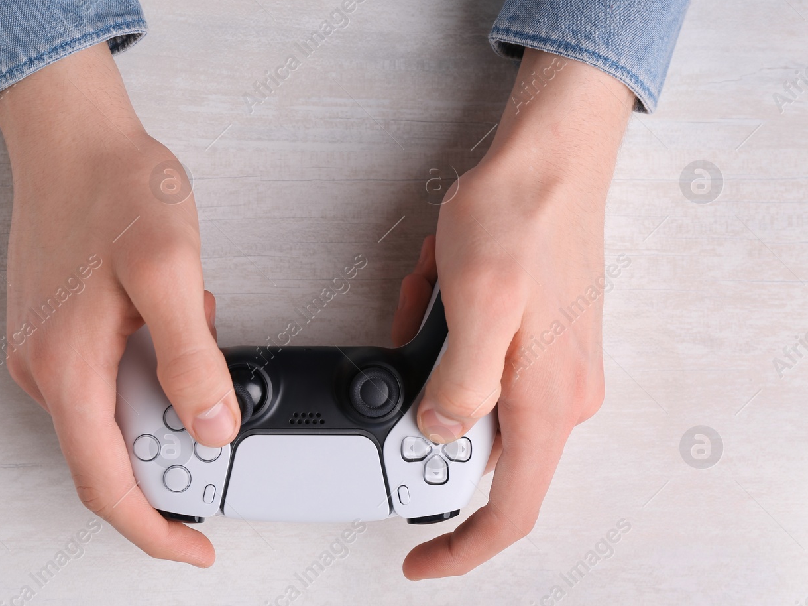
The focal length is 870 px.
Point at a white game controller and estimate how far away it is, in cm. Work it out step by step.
Location: (304, 435)
Edge pixels: (120, 428), (492, 438)
Size in the image = √((492 - 120)² + (438 - 428)²) = 372 px
Real size ≈ 15.7 cm
Distance from the camera = focal length × real size / size in the image = 870 × 15.7 / 372 = 36.7 cm
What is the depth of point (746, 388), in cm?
43.5
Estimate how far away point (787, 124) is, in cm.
44.5
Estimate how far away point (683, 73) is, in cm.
44.5
